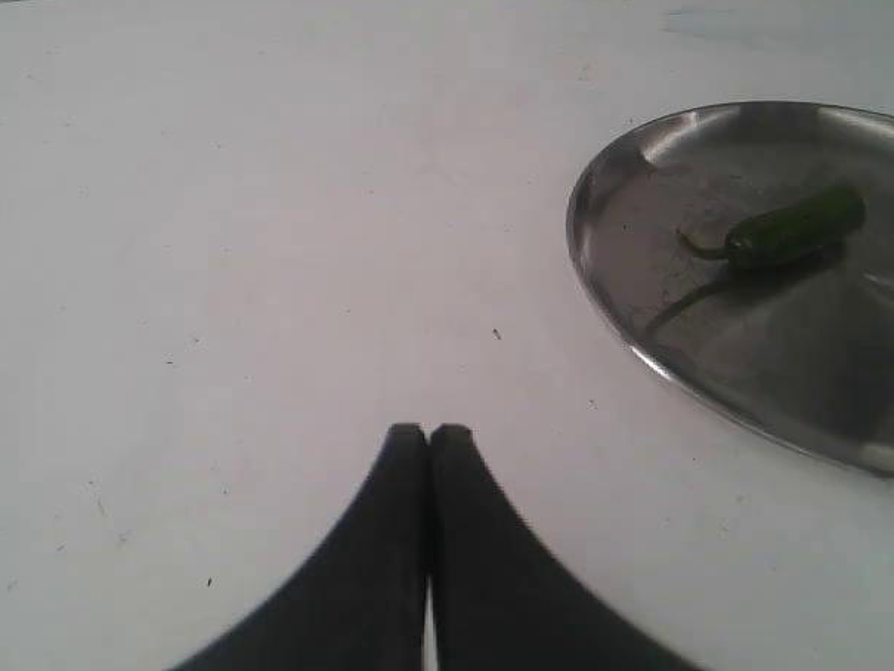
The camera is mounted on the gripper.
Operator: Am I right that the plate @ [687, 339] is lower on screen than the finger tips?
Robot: No.
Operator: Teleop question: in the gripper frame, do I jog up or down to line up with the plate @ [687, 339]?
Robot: Move down.
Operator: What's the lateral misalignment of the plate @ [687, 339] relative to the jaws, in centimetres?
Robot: About 11.0 centimetres to the right, I think.
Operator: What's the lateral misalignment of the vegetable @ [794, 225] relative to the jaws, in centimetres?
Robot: About 16.6 centimetres to the right, I think.
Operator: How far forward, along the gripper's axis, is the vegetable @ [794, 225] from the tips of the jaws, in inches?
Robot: 8.5 inches from the fingertips.
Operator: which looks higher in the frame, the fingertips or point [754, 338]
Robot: In the frame, point [754, 338] appears higher than the fingertips.
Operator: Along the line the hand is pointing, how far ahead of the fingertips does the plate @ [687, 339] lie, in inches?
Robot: 6.9 inches from the fingertips.
